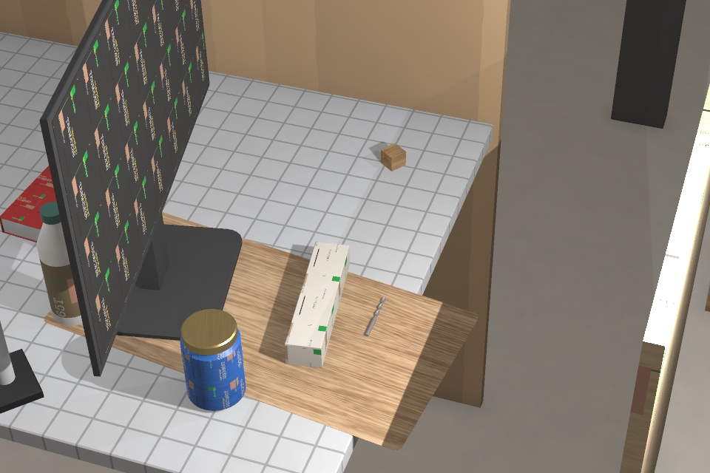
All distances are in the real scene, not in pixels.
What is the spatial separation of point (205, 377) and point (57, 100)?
43.7cm

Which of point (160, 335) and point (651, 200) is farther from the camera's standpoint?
point (651, 200)

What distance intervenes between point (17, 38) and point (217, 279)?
29.21 inches

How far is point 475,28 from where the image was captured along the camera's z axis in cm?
200.4

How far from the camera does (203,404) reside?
1.656 meters

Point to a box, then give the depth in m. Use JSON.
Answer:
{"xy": [317, 305], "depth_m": 1.752}

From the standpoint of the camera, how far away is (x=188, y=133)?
1.870 metres

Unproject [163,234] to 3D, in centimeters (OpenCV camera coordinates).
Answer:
(-25.9, -0.2, 181.7)

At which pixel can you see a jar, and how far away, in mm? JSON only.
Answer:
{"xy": [212, 360], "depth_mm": 1601}

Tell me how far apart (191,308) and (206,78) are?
1.200 ft

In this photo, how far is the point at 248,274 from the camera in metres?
1.854

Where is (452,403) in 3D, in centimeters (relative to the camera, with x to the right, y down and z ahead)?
(18.5, 31.7, 255.1)

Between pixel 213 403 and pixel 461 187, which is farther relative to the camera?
pixel 461 187

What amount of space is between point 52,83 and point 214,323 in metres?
0.764

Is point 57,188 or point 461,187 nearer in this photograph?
point 57,188

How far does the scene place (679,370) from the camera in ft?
8.543

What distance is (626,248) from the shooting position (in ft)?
9.425

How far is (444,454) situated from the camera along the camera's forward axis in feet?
8.063

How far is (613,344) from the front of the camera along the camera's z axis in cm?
265.9
